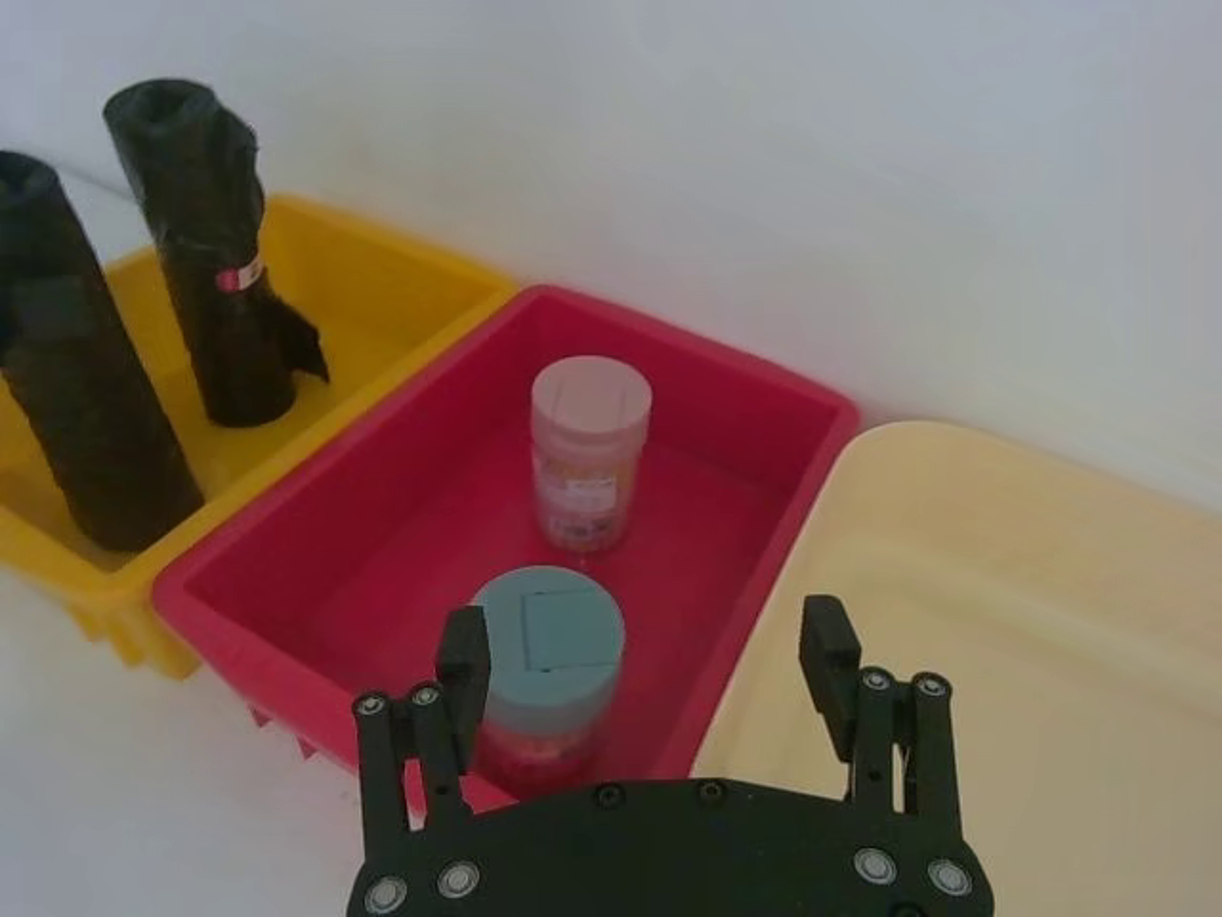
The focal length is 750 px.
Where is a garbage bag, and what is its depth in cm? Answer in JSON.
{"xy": [184, 148], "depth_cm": 29.1}
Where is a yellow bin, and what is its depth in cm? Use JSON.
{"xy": [388, 297], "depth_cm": 43.7}
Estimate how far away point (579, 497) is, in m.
0.325
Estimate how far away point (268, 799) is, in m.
0.267
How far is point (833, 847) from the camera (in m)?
0.103
